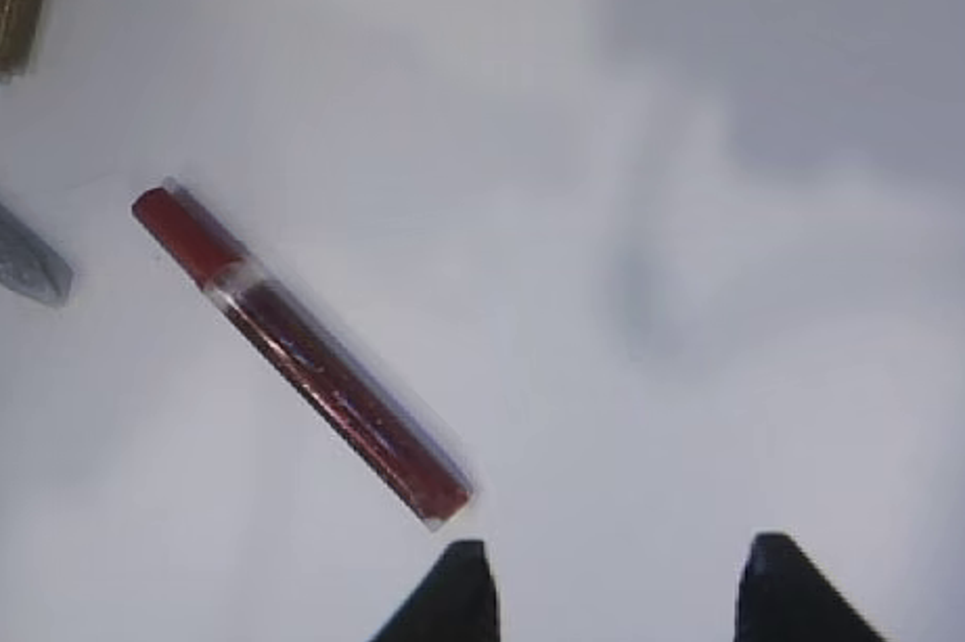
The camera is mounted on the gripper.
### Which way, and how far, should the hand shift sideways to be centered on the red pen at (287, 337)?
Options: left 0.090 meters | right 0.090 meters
left 0.090 meters

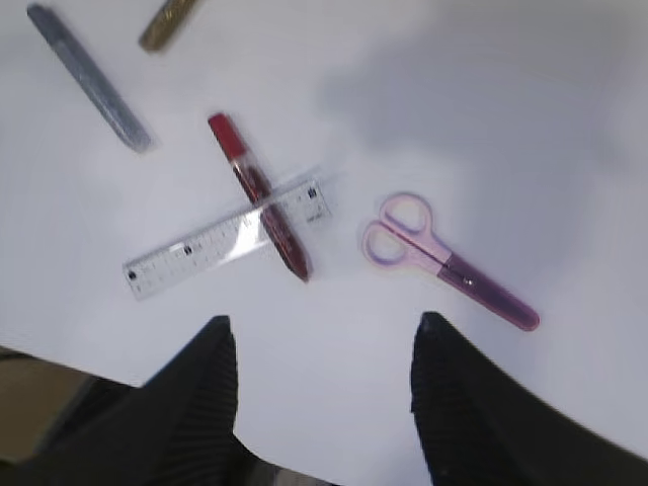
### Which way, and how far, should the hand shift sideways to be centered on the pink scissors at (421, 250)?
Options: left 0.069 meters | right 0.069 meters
right 0.069 meters

